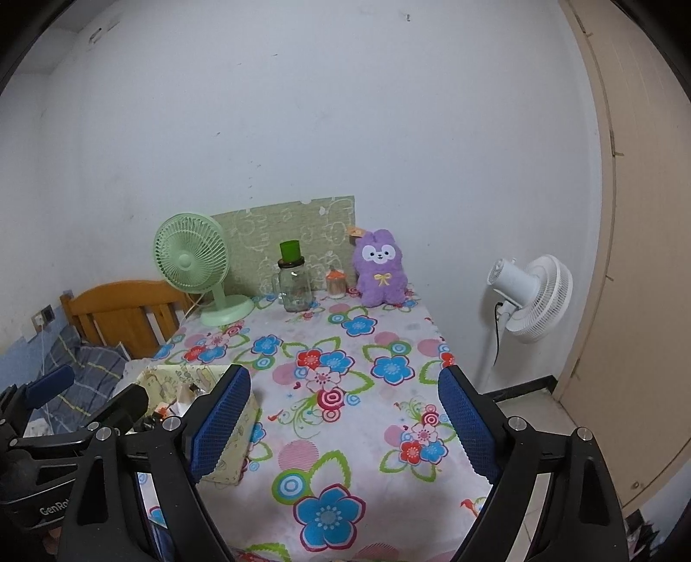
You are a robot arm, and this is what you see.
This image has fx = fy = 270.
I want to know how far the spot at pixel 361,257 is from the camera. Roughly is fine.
72 cm
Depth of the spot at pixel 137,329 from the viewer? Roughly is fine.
87 cm
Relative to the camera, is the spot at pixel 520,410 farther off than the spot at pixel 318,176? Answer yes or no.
yes
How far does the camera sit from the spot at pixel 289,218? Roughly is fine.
76 cm
